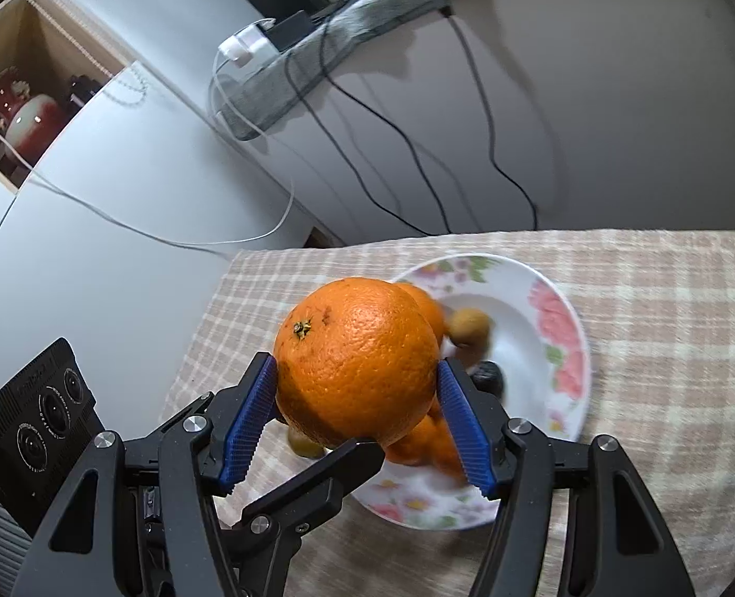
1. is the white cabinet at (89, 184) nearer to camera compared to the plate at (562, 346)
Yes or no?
no
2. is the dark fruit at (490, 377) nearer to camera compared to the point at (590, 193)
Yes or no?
yes
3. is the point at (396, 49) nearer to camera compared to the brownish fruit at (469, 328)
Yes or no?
no
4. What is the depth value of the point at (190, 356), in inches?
17.9 in
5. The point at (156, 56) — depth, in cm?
35.3 cm
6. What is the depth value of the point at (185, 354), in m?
0.466 m
